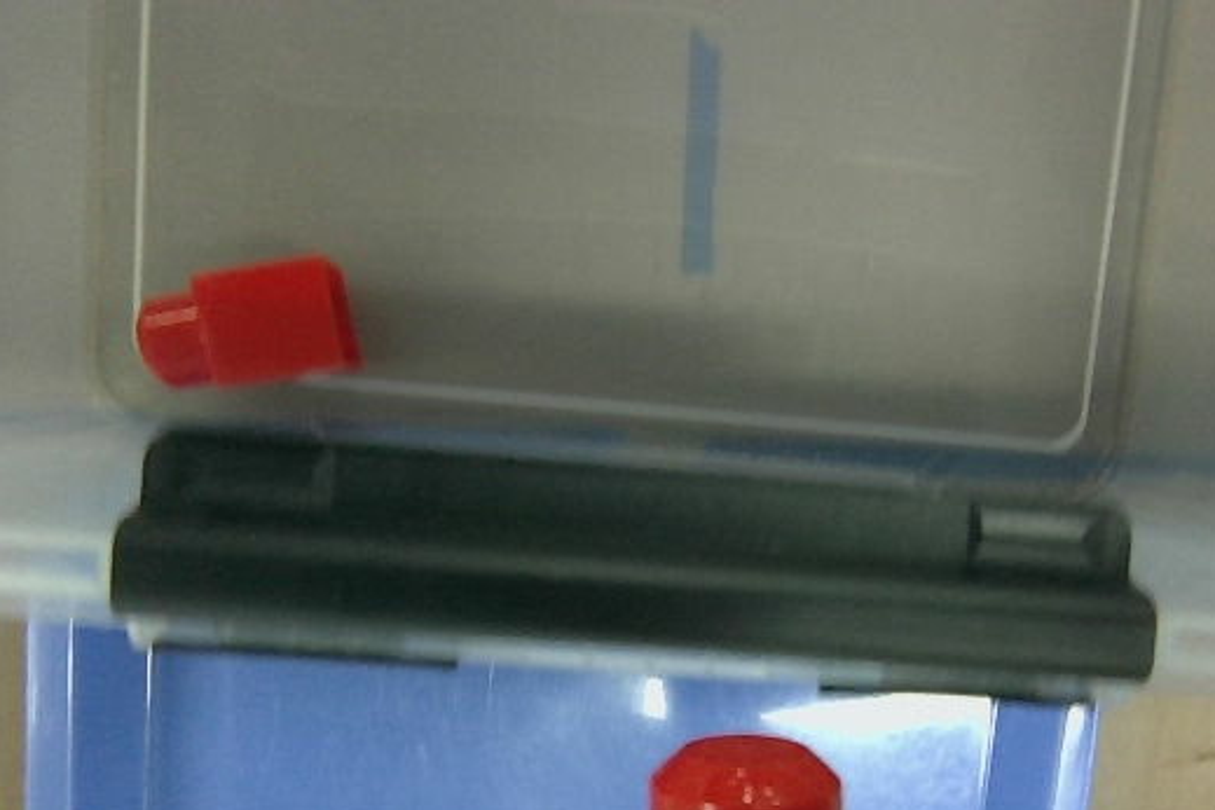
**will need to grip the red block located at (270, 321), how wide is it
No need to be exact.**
It's about 3 centimetres across.

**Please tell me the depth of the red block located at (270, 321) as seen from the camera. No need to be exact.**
Somewhere near 30 centimetres.

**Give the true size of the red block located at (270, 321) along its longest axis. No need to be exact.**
6 centimetres or so.

